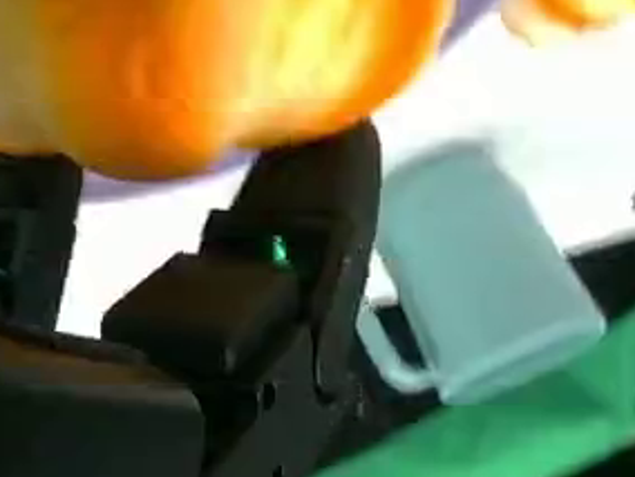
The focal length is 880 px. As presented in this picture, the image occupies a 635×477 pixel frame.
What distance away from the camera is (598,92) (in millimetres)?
418

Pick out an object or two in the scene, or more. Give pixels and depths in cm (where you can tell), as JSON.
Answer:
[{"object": "bread roll", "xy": [197, 3]}, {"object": "mug", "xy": [477, 269], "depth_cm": 38.9}]

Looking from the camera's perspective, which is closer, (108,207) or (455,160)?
(108,207)

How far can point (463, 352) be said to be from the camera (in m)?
0.380

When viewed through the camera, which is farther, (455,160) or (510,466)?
(510,466)

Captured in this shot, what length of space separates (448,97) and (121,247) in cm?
14.8

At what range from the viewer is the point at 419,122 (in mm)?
371

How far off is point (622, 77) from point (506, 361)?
14.2 centimetres

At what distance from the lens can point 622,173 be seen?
542 mm

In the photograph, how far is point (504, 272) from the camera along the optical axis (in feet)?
1.272

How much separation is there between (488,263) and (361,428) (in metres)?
0.481

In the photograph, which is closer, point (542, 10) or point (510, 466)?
point (542, 10)

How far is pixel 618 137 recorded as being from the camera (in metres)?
0.482

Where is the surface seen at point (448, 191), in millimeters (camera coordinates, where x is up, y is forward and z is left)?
(22, 404, -58)

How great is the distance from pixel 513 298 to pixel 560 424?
61.2 centimetres

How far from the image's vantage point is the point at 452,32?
0.891 feet

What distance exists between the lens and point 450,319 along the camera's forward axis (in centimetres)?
38.5

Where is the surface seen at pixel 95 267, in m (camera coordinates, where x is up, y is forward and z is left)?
(-0.012, 0.369, 0.095)
